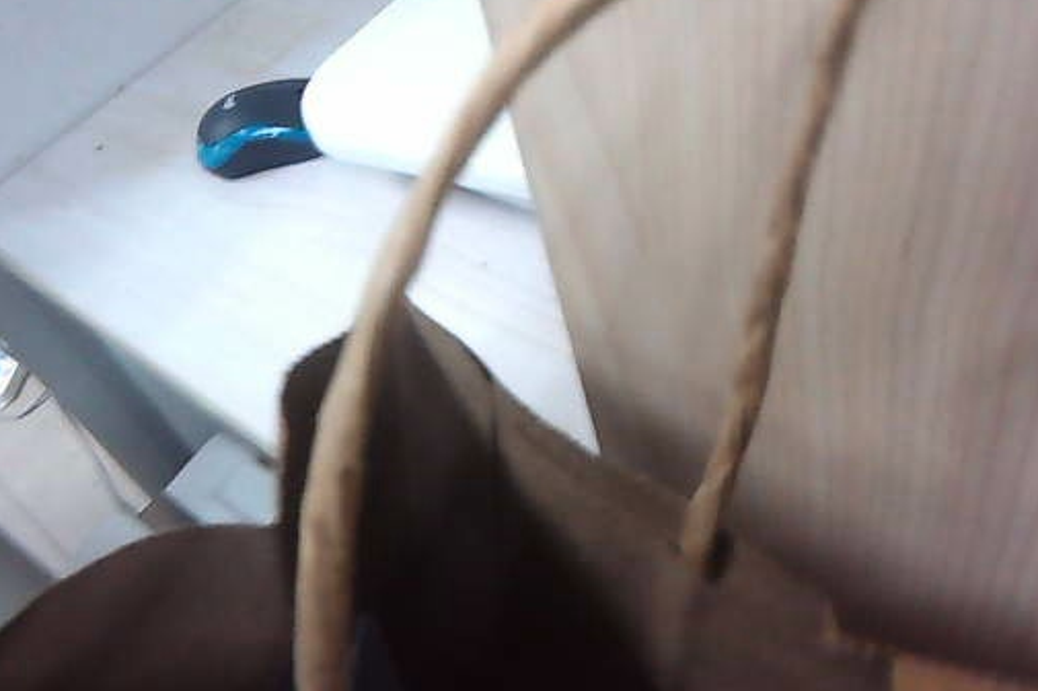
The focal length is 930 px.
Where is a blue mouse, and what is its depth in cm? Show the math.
Pixel: (257, 132)
Endpoints: (244, 87), (265, 168)
Size in pixels = sqrt((265 - 244)^2 + (168 - 87)^2) = 84 px
Actual size: about 5.0 cm
Depth = focal length * actual size / size in pixels = 930 * 5.0 / 84 = 55.4 cm
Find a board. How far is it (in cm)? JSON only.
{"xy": [876, 184], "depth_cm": 10.6}
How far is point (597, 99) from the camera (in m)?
0.129
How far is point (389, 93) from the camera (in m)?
0.473
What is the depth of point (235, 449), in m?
0.757
